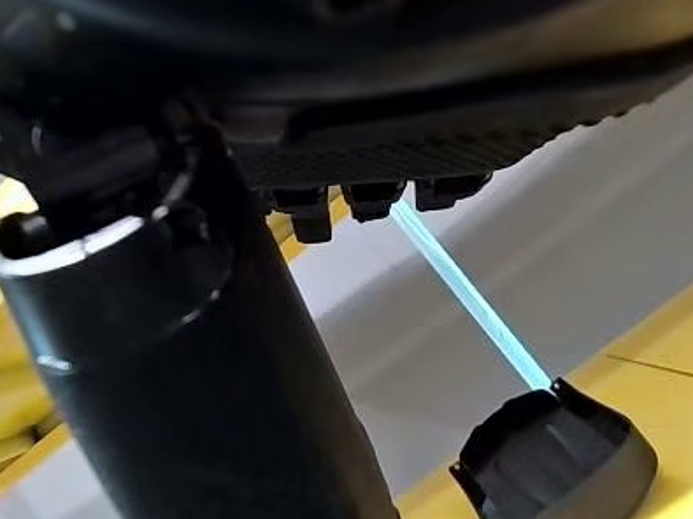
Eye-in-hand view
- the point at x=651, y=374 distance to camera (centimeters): 54.0
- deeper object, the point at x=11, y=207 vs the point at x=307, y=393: point at x=11, y=207
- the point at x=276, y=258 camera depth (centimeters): 6.6
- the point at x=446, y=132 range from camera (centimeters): 6.7
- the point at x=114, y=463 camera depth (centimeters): 5.9
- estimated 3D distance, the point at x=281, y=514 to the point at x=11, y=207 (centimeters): 26.6
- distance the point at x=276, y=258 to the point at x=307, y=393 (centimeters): 1.8
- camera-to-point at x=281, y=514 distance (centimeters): 6.4
